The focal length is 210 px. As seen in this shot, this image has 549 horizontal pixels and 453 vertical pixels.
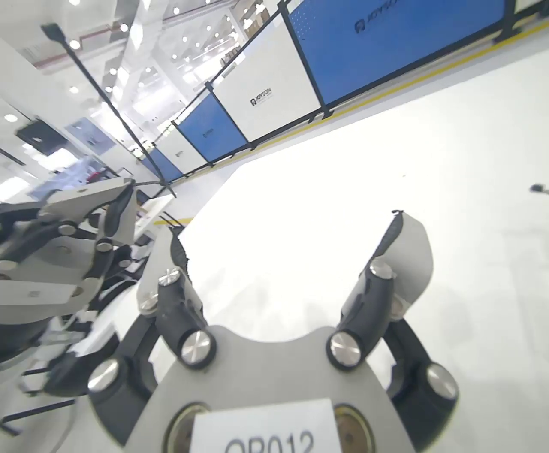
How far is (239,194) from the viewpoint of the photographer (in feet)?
1.73

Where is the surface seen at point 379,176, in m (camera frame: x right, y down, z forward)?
(0.147, -0.057, 0.278)

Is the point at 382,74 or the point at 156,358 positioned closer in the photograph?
the point at 156,358

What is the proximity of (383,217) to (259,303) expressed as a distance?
18.5 cm

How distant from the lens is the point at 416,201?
0.718 feet

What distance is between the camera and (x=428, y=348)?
0.14 metres

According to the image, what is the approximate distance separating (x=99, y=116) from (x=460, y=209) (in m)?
6.49

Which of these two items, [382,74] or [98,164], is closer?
[382,74]

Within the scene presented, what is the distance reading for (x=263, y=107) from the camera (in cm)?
260.2

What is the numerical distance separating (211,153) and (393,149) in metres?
3.88

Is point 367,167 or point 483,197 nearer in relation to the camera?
point 483,197

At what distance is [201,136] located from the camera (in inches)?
136.43

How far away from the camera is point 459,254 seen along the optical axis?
0.16 m

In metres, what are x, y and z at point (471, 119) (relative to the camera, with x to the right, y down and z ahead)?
(0.252, -0.126, 0.252)

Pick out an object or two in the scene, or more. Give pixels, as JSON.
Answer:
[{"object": "zip tie", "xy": [98, 86]}]

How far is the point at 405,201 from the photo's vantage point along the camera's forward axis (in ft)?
0.75

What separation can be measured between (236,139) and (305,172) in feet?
10.28

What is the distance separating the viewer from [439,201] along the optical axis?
8.08 inches
